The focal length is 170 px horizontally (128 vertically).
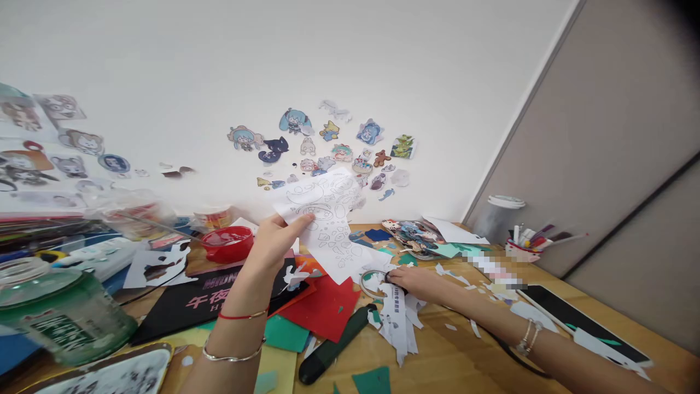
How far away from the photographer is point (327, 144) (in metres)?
0.534

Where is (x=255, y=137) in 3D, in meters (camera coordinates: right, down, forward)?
(-0.267, -0.226, 0.488)

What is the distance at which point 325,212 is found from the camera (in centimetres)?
28.1

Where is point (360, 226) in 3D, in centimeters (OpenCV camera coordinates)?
(4.4, 15.8, 69.8)

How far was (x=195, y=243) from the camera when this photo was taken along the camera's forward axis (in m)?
0.481

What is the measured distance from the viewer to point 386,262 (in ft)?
1.583

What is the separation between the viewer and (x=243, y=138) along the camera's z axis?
1.596 feet

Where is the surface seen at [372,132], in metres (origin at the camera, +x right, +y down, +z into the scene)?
(0.070, -0.270, 0.535)

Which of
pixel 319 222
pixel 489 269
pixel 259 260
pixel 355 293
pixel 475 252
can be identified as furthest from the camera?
pixel 475 252

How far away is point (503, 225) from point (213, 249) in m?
0.883

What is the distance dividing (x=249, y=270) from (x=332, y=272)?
111 millimetres

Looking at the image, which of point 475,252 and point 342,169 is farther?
point 475,252

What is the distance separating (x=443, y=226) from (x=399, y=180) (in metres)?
0.293

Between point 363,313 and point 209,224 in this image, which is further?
point 209,224

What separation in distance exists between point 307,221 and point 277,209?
50 millimetres

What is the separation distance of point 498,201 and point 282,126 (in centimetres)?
76.2

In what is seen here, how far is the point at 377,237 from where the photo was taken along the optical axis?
2.041 feet

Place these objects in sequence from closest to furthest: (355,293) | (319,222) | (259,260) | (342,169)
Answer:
(259,260) < (319,222) < (342,169) < (355,293)

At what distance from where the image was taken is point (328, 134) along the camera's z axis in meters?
0.516

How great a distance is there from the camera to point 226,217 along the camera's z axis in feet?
1.753

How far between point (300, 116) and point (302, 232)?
43.5 cm

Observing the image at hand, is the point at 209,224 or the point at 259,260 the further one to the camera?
the point at 209,224

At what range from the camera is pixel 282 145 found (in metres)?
0.515
